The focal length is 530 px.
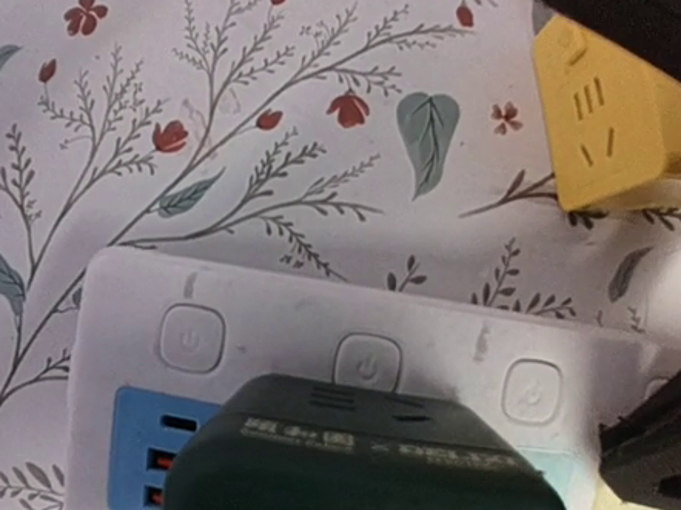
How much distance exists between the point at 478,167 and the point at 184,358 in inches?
3.99

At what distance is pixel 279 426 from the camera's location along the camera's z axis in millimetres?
70

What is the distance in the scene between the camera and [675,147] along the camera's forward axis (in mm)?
98

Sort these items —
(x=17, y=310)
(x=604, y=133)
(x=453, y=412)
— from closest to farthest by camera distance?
(x=453, y=412) < (x=604, y=133) < (x=17, y=310)

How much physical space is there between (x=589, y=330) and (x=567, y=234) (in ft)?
0.14

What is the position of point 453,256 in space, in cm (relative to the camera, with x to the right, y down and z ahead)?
(3.4, 0.0, 15.4)

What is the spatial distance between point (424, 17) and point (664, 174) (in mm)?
94

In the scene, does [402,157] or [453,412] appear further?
[402,157]

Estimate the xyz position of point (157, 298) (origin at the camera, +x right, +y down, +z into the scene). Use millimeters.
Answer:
(-42, 10, 117)

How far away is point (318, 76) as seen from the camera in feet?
0.52

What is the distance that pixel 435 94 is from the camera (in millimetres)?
157

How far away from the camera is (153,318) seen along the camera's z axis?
11.6cm

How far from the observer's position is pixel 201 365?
0.12 metres

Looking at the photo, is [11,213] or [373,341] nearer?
[373,341]

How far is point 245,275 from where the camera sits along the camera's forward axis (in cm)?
11.9

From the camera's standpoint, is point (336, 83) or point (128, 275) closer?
point (128, 275)

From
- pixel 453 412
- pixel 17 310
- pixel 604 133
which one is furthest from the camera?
pixel 17 310

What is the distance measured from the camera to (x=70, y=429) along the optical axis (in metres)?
0.12

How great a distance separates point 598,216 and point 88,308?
15.2 cm

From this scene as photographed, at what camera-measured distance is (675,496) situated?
9.5 centimetres

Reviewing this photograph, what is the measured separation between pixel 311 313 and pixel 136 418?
1.95 inches

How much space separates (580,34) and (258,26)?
3.84 inches

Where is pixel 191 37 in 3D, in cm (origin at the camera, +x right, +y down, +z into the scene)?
(-4.8, -7.1, 15.7)
